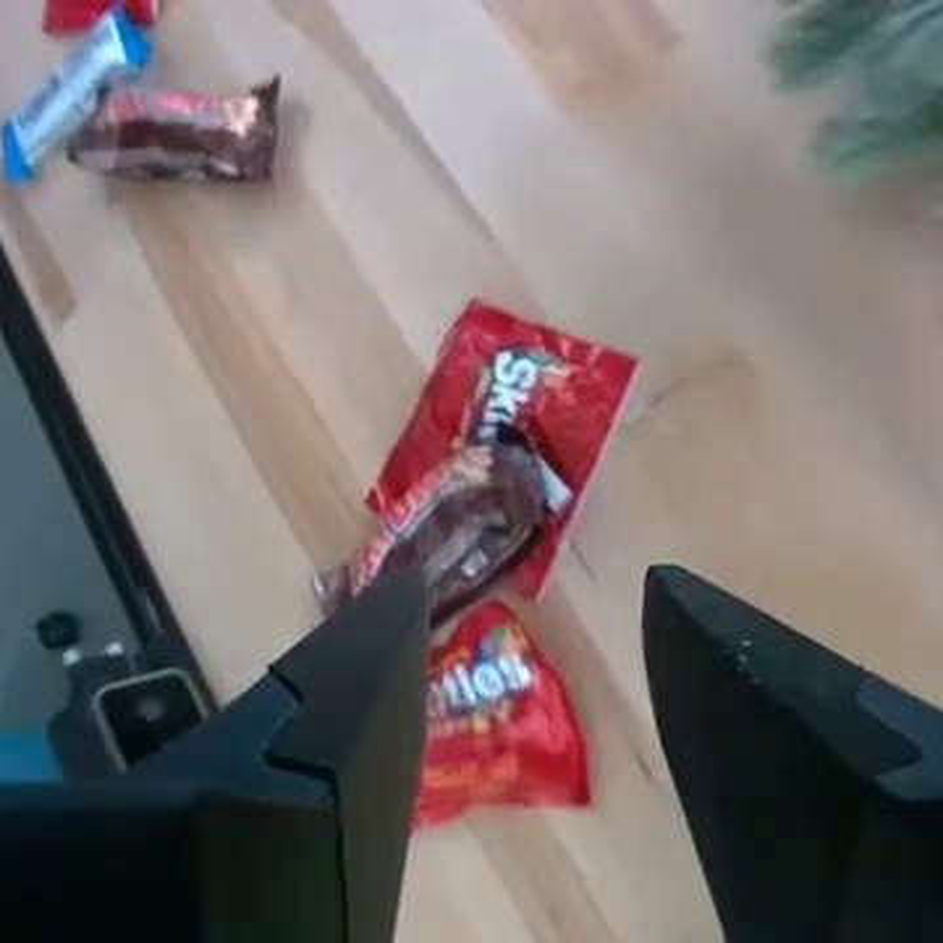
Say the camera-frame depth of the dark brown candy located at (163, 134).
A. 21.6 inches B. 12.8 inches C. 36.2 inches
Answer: B. 12.8 inches
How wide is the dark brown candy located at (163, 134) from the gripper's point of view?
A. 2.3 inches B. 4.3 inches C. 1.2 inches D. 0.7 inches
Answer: C. 1.2 inches
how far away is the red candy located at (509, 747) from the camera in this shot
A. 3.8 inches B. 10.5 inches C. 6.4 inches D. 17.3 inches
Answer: B. 10.5 inches
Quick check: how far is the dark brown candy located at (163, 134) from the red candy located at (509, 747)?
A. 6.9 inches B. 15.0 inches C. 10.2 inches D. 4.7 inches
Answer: C. 10.2 inches
